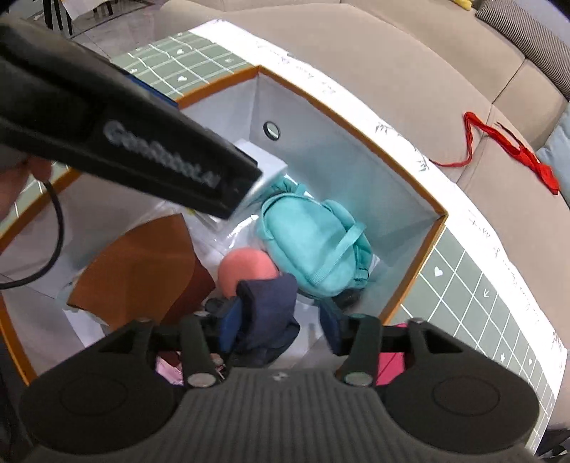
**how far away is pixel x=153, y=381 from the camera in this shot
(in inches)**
roughly 2.2 in

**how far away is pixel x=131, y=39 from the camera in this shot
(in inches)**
roughly 42.4 in

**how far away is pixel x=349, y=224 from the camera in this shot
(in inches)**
roughly 9.8 in

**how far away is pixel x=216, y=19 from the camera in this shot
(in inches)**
roughly 19.0 in

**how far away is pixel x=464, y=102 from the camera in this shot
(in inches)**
roughly 19.7 in

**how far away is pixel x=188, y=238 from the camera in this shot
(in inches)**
roughly 8.5 in

